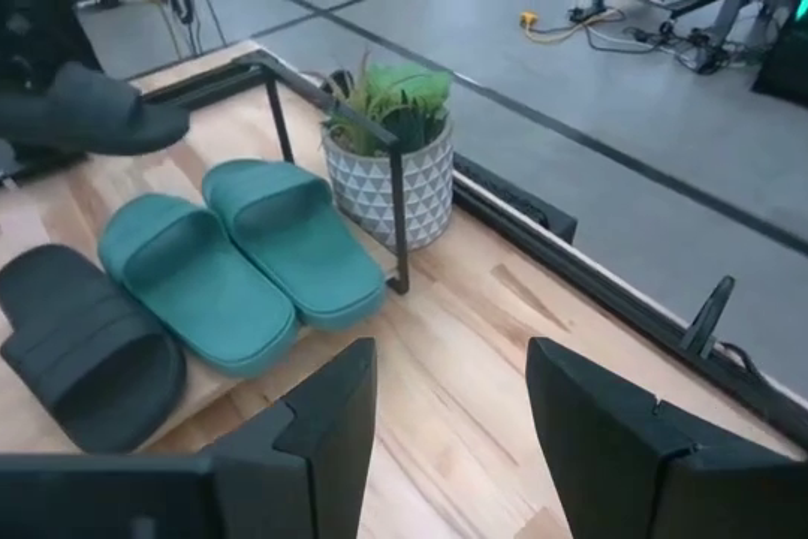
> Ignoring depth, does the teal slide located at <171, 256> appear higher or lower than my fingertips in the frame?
Higher.
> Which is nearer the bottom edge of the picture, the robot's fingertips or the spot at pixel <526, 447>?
The spot at pixel <526, 447>.
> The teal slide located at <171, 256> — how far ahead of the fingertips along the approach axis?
30.8 cm.
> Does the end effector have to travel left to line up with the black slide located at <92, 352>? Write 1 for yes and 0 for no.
1
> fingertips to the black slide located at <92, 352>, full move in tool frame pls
Left 24.0 cm, then down 12.3 cm, then forward 21.1 cm.
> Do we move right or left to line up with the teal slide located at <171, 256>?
Left.
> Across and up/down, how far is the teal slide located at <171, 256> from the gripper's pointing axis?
Left 21.9 cm, then down 8.3 cm.
